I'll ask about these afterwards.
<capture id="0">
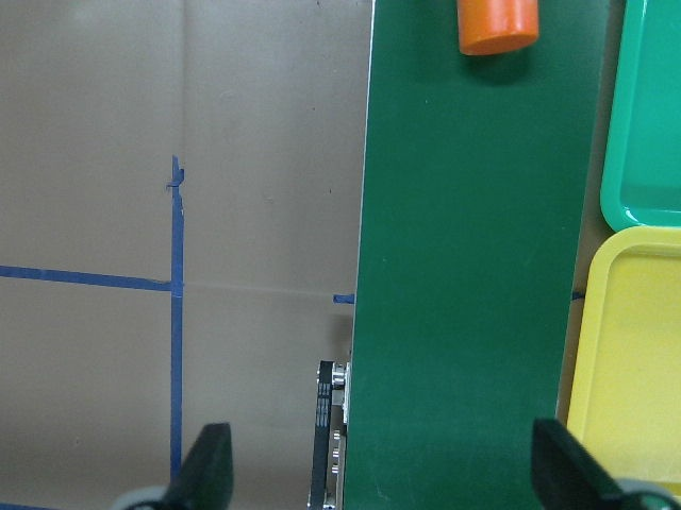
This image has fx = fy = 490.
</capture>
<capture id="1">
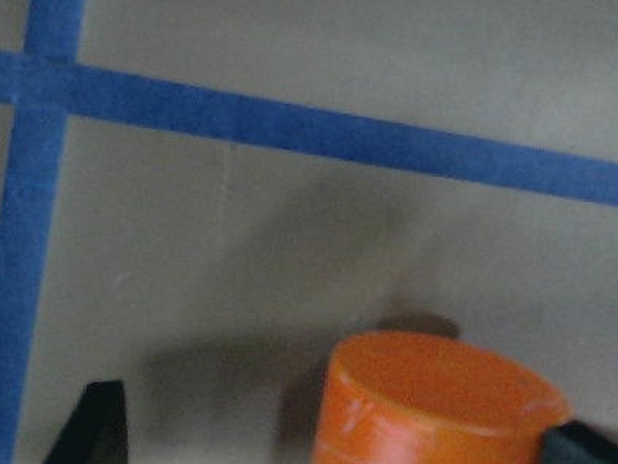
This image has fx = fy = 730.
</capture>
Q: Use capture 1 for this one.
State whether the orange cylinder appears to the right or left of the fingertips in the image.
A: right
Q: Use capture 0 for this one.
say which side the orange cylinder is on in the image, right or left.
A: right
